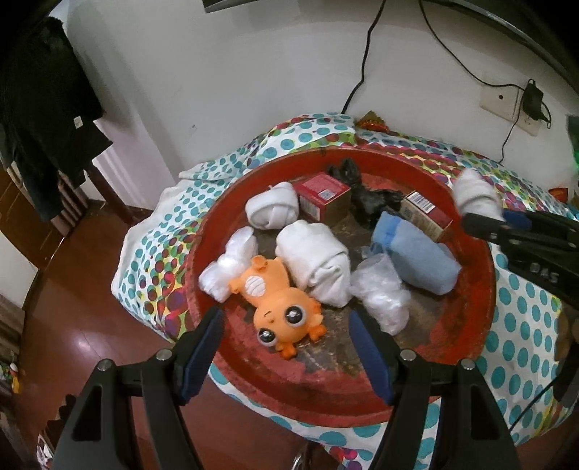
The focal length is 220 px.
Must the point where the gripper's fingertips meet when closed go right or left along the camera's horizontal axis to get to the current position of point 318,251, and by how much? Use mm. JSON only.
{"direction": "right", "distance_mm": 27}

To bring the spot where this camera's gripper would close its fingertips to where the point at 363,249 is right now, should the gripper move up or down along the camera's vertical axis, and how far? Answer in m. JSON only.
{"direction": "up", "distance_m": 0.035}

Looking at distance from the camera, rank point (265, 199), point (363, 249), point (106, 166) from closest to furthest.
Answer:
point (363, 249) < point (265, 199) < point (106, 166)

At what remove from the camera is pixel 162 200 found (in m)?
0.58

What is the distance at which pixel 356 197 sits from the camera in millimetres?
243

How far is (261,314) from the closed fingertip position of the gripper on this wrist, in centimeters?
4.5

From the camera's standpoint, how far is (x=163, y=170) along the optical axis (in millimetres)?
806

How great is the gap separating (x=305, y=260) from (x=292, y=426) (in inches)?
5.80

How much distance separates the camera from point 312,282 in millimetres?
182

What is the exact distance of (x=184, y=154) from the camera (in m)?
0.69

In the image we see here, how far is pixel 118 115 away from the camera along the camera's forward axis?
592 millimetres

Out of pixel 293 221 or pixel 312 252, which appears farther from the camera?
pixel 293 221

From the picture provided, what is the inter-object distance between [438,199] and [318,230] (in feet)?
0.59

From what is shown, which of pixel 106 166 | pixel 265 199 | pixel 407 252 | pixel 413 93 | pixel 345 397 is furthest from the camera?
pixel 106 166

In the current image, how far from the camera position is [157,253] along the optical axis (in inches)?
16.25

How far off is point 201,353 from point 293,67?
50.3 cm

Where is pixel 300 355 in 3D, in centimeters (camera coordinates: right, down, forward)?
(1.3, 9.4, 18.0)

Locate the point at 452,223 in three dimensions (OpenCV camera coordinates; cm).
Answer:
(20.9, -3.3, 22.1)

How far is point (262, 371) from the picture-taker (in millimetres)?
174

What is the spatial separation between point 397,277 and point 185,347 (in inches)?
6.15

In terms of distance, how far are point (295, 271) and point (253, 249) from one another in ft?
0.17

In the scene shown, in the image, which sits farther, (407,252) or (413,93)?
(413,93)

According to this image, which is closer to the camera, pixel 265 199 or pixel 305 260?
pixel 305 260

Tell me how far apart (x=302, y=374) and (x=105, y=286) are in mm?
1422

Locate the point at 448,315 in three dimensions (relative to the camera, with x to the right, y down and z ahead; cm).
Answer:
(16.3, 6.6, 17.2)

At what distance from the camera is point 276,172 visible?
29.9cm

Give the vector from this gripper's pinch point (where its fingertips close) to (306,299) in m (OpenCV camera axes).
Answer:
(0.016, 0.005, 0.042)
